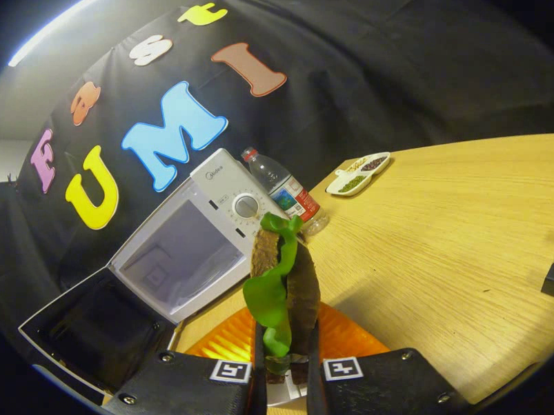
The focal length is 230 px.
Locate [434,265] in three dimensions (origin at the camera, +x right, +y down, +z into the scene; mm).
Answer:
(144, 61, 164)

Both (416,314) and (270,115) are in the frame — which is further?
(270,115)

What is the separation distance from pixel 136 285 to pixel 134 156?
528 mm

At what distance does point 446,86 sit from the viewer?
0.383 m

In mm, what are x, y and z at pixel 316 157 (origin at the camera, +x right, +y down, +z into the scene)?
(133, -197, 748)

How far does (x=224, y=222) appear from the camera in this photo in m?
0.392

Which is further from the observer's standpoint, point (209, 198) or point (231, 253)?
point (231, 253)

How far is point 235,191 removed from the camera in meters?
0.387

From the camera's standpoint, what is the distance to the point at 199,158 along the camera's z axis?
0.694 meters

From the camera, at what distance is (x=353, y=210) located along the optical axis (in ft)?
1.319

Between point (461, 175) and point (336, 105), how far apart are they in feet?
2.002

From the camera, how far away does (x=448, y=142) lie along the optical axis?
20.82 inches

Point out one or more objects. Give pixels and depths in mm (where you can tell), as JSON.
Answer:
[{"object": "food", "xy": [281, 280]}, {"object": "orange plate", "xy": [225, 342], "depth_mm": 85}]

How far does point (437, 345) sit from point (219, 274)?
43.2 centimetres

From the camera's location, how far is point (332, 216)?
446mm

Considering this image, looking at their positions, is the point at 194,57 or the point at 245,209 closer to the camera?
the point at 245,209

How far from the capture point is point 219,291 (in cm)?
45.3

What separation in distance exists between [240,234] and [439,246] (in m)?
0.317
